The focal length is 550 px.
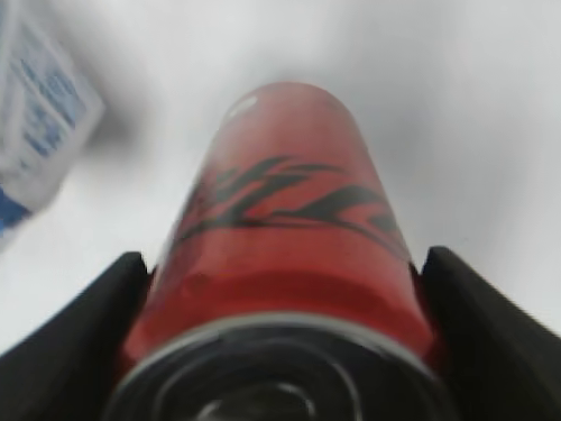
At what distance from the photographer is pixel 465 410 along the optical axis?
9.3 centimetres

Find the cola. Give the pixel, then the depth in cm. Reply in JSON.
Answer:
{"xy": [288, 225], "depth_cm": 9.4}

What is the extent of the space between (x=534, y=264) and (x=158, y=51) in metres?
0.22

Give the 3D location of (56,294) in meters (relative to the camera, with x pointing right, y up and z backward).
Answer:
(-0.113, -0.042, -0.285)

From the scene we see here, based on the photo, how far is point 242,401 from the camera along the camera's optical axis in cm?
8.2

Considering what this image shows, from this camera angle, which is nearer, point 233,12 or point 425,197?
point 233,12

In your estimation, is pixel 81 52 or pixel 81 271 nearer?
pixel 81 52

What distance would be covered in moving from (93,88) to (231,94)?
0.06 meters

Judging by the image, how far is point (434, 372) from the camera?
84 millimetres

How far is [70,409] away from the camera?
80mm

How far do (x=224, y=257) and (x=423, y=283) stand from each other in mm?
45

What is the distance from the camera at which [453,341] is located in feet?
0.32

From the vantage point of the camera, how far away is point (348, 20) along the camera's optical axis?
0.784ft

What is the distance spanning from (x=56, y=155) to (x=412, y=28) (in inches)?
6.24

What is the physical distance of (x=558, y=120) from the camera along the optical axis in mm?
266

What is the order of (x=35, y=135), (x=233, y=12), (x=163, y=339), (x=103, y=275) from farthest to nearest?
(x=233, y=12) → (x=35, y=135) → (x=103, y=275) → (x=163, y=339)

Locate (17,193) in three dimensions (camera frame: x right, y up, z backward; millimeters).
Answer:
(-73, 5, -157)

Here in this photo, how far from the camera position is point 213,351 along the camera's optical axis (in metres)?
0.08
